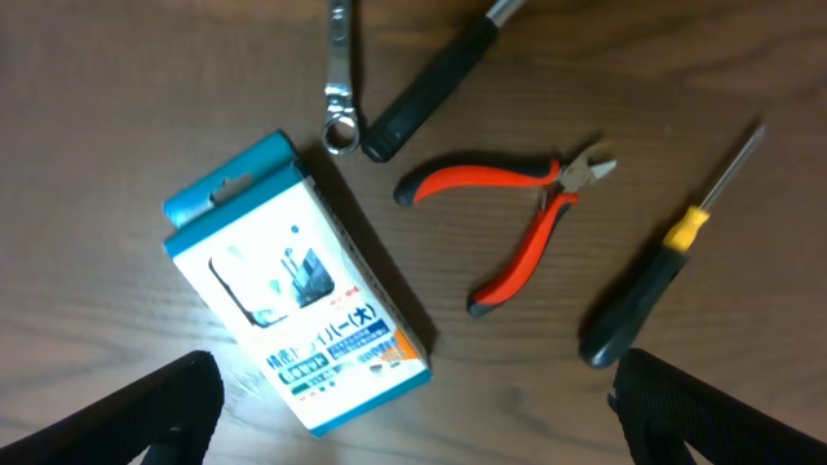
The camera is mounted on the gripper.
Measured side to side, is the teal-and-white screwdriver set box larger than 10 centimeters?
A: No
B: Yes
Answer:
A
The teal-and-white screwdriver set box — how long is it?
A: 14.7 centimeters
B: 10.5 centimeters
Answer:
A
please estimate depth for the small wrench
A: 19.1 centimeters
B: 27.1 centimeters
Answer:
A
